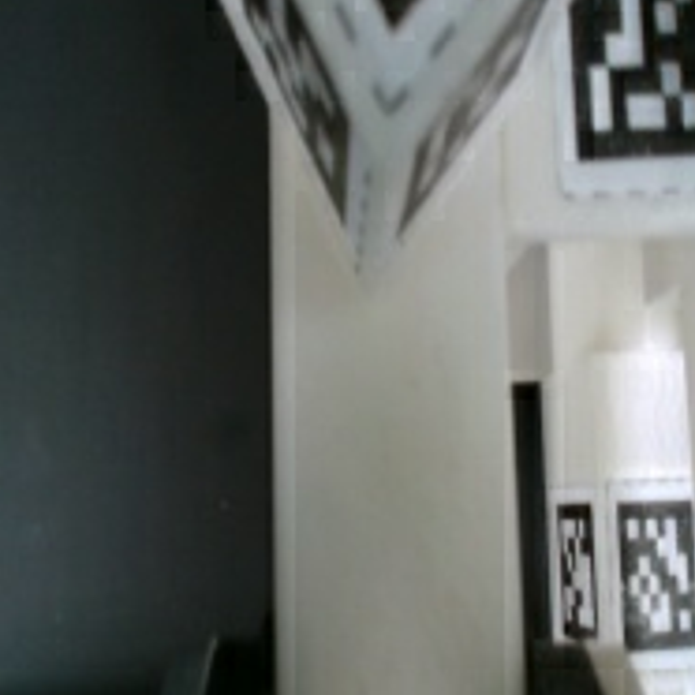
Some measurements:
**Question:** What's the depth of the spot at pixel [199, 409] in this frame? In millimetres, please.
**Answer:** Approx. 188 mm

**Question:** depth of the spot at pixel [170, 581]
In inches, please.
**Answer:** Approx. 7.8 in

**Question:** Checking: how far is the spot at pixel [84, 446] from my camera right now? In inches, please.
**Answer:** Approx. 7.5 in

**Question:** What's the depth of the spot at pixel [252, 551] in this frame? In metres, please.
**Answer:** Approx. 0.198 m

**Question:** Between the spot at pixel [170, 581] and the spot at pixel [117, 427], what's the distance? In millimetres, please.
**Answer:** Approx. 34 mm

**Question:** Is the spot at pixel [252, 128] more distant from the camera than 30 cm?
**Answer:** No

